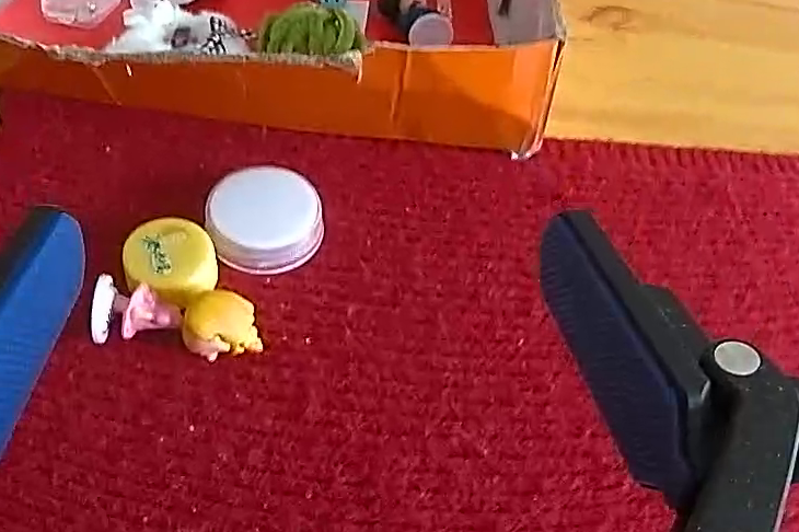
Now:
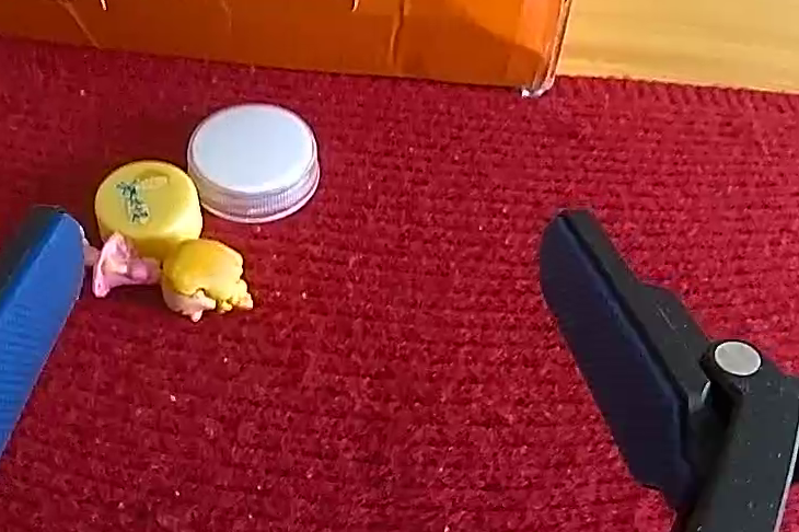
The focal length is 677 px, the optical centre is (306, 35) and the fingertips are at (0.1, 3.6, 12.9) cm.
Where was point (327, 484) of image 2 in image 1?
[324, 503]
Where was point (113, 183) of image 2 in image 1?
[138, 237]
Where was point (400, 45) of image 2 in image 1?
[399, 113]
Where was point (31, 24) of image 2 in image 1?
[59, 83]
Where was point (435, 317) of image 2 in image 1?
[422, 362]
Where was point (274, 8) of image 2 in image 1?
[284, 80]
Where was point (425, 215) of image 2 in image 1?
[416, 269]
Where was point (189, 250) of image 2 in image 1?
[207, 299]
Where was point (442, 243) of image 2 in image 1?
[431, 296]
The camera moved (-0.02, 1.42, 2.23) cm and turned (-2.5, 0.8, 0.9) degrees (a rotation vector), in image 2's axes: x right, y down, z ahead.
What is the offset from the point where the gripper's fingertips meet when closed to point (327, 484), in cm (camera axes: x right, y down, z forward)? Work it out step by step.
Match in image 1: (324, 503)
Lens distortion: too large to triangulate
Estimated depth ≈ 12.4 cm
Right of the camera ≈ 0.5 cm
Down from the camera ≈ 9.8 cm
From the fingertips = (right, down, depth) − fingertips = (0.5, 9.8, 12.4) − (0.1, 3.6, 12.9) = (0.4, 6.2, -0.5) cm
Between the fingers? no
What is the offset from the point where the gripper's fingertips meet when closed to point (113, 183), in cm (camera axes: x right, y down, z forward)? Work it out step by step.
Match in image 1: (138, 237)
Lens distortion: too large to triangulate
Estimated depth ≈ 18.3 cm
Right of the camera ≈ -5.5 cm
Down from the camera ≈ 4.2 cm
From the fingertips = (right, down, depth) − fingertips = (-5.5, 4.2, 18.3) − (0.1, 3.6, 12.9) = (-5.6, 0.6, 5.4) cm
Between the fingers? no
